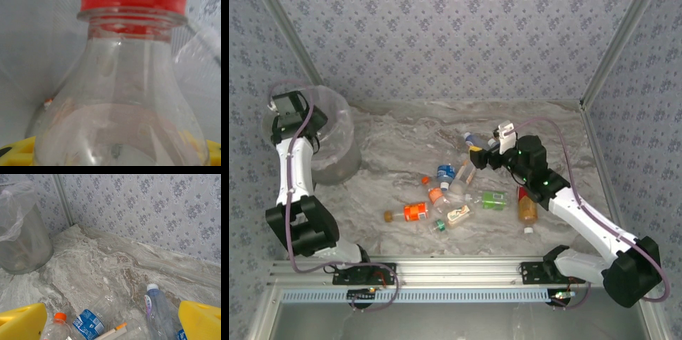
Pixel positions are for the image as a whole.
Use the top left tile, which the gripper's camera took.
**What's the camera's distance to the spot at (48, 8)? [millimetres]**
129mm

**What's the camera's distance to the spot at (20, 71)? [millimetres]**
170mm

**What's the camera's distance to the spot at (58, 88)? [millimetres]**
272mm

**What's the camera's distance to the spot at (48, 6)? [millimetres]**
127mm

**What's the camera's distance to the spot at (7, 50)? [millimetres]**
136mm

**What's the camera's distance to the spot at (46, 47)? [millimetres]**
169mm

